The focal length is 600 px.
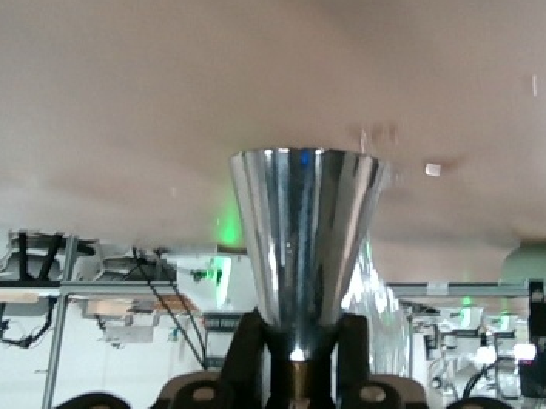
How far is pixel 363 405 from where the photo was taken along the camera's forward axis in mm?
116

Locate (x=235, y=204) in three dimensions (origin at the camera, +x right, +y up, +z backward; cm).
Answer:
(-4.2, 0.1, -71.1)

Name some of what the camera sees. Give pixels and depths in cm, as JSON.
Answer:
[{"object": "shiny metal cup", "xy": [303, 239], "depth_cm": 13.5}]

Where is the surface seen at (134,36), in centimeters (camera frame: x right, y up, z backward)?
(-6.7, 8.3, -29.6)

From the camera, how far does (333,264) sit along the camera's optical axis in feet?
0.452

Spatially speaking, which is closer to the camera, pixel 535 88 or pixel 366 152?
pixel 535 88

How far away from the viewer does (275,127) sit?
16.61 inches

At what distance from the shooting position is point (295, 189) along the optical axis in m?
0.134

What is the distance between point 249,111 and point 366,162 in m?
0.266

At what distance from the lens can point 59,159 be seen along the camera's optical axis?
54.6 centimetres

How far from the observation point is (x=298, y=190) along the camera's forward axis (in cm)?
13.4

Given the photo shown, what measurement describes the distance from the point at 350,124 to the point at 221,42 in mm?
139

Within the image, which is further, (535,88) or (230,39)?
(535,88)

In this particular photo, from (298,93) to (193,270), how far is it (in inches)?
33.36

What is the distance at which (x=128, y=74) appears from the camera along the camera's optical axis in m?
0.346

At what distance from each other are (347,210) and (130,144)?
378 mm

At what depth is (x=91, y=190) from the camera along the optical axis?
67.7 cm

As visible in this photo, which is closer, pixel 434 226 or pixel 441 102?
pixel 441 102
